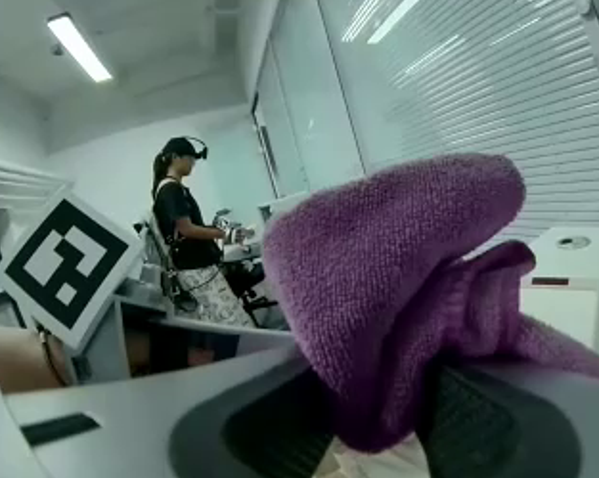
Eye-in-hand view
Which one is closer up, the spot at (x=431, y=199) or the spot at (x=307, y=127)?
spot at (x=431, y=199)
Nearer to camera: the spot at (x=142, y=178), or the purple cloth at (x=391, y=245)?
purple cloth at (x=391, y=245)
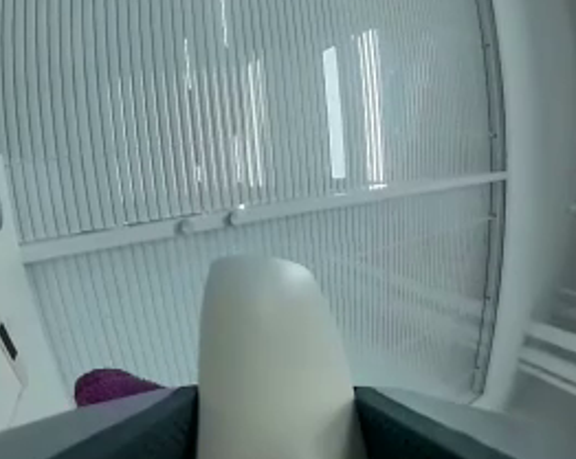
Which one is closer up, the spot at (x=530, y=110) or the handset at (x=273, y=411)?
handset at (x=273, y=411)
Nearer to camera: the spot at (x=344, y=258), or the spot at (x=517, y=5)?
spot at (x=344, y=258)
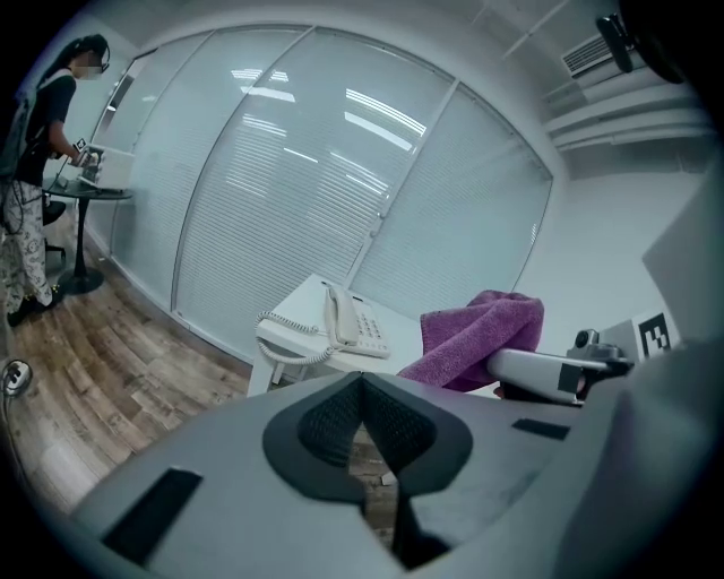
Which one is closer up, the spot at (x=401, y=247) or the telephone at (x=344, y=321)?
telephone at (x=344, y=321)
Nearer to camera: the cloth at (x=482, y=337), or the spot at (x=377, y=173)?
cloth at (x=482, y=337)
